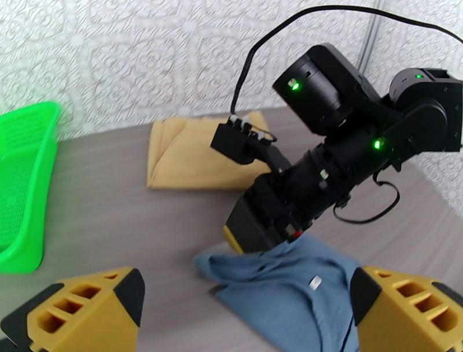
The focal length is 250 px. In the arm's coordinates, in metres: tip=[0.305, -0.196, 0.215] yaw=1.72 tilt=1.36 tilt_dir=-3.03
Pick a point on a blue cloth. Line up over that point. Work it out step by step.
Blue cloth: pixel (269, 292)
Spot straight below the gripper: (210, 350)
Offset right in the picture ≈ 0.074 m
Offset up in the picture ≈ 0.082 m
Picture right, in the arm's axes = (cos(yaw), sin(yaw)) = (cos(1.72), sin(1.72)) = (-0.149, 0.989)
Picture up, in the arm's axes = (-sin(yaw), cos(yaw)) = (-0.989, -0.149)
Move = offset right * picture right + offset up * picture up = 0.074 * (-0.149, 0.989) + 0.082 * (-0.989, -0.149) = (-0.092, 0.061) m
New position = tip + move = (0.305, -0.196) + (-0.092, 0.061) = (0.213, -0.135) m
Length of the move = sqrt((-0.092)^2 + 0.061^2) = 0.110 m
Lined up before moving (within 0.02 m)? 0.110 >= 0.02, so no
